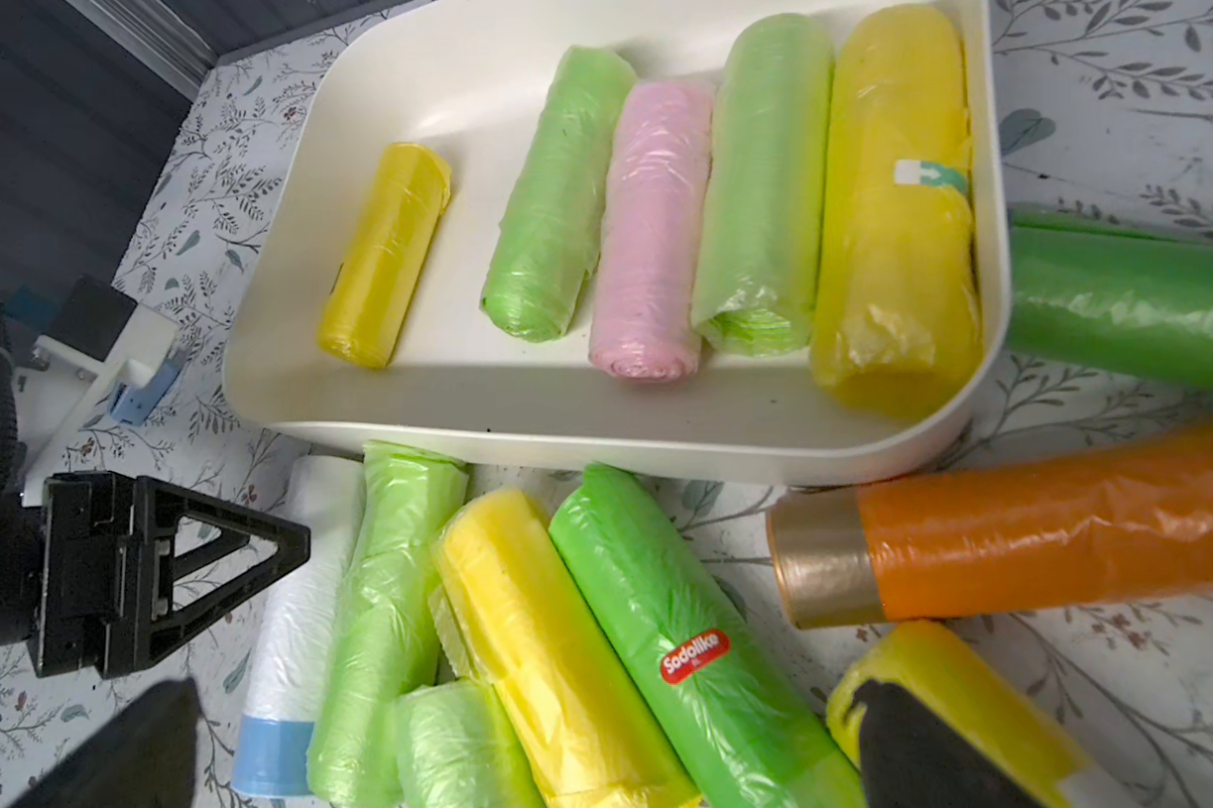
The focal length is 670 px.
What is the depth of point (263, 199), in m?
0.57
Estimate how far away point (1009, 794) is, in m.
0.07
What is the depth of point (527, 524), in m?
0.28
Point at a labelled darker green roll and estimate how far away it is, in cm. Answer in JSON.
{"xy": [1167, 313], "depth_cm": 20.5}
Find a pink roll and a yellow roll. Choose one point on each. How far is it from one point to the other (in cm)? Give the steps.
Pink roll: pixel (645, 342), depth: about 28.2 cm
Yellow roll: pixel (611, 780), depth: about 22.3 cm
Offset across the image: about 13.8 cm
Depth offset = 28.2 - 22.3 = 5.9 cm
Distance = sqrt(offset across the image^2 + depth offset^2) = sqrt(13.8^2 + 5.9^2) = 15.0 cm
